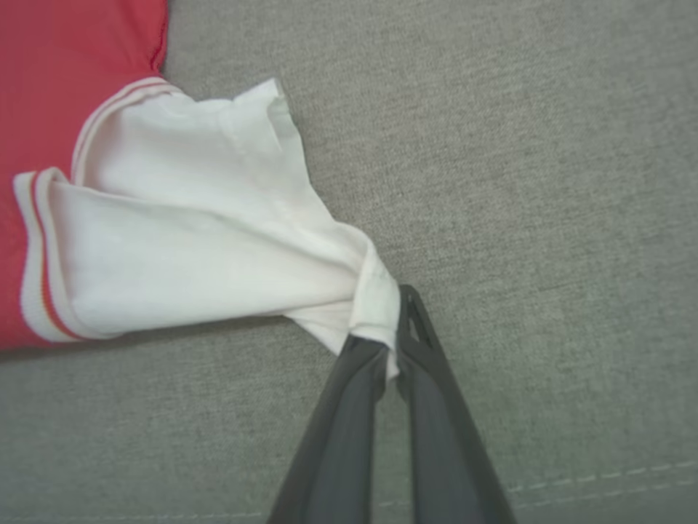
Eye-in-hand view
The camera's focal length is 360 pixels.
Operator: Estimate the distance from the camera to point [444, 92]. Measure in mm. Leave out the unit.
Robot: 115
Operator: depth from camera for point [627, 417]
Measure in mm. Leave out the unit.
Robot: 92
Operator: Can you tell how far point [351, 64] is from the camera in mm? Leave out the unit.
Robot: 127
Operator: Estimate the camera's range to point [680, 431]. Measure in mm. Leave out the unit.
Robot: 88
Operator: what's the real distance point [351, 64] to point [627, 417]
Measure in mm. Leave out the unit.
Robot: 142
Operator: What's the camera depth reading for point [456, 71] in mm? Leave out the unit.
Robot: 115
Operator: Estimate the distance from the camera to point [403, 108]. Measure in mm. Leave out the unit.
Robot: 118
Operator: What's the distance to point [182, 221] from the camera position in mm? Leave out the unit.
Robot: 129
